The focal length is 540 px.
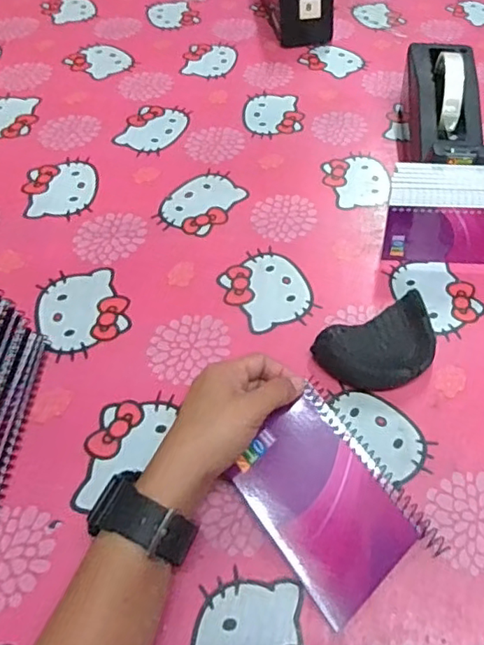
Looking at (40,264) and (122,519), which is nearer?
(122,519)

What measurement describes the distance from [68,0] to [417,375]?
0.78 meters

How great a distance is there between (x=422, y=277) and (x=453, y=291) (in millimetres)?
32

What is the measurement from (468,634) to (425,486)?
0.09 metres

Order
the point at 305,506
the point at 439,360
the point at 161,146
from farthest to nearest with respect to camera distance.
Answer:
the point at 161,146, the point at 439,360, the point at 305,506

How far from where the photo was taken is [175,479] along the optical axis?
38.4cm

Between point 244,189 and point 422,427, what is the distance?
0.30m

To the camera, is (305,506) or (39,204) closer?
(305,506)

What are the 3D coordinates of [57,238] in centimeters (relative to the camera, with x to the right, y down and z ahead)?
(-17.8, -9.2, 57.9)

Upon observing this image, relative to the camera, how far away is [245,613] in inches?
16.17

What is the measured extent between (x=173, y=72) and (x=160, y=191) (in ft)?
0.73

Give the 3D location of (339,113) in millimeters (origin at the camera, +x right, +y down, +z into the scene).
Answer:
(119, -262, 630)

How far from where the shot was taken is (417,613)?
393 mm

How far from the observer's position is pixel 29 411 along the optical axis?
0.49 meters

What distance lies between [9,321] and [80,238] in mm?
146

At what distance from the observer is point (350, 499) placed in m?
0.41

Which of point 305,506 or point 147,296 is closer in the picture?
point 305,506

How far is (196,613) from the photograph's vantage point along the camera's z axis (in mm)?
415

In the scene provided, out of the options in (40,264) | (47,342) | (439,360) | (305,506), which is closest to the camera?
(305,506)

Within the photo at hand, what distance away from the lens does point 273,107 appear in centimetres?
64.8

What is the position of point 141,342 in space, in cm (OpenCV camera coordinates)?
(-8.0, 0.8, 51.1)

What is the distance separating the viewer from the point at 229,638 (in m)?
0.41

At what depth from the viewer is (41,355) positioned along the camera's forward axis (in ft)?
1.67
